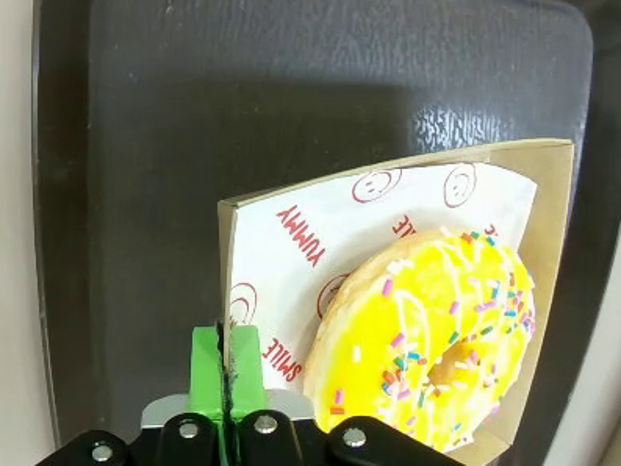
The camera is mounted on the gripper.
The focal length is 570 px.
the yellow donut seen at (430, 336) distance from lens (cm): 17.4
the dark tray seen at (213, 55) observed depth (cm): 23.7
the point at (91, 52) observed depth (cm): 22.7
Euclidean the yellow donut seen at (430, 336)–the point at (116, 324) (cm): 16.7
greater camera distance (the point at (365, 233), the point at (266, 454)): point at (365, 233)
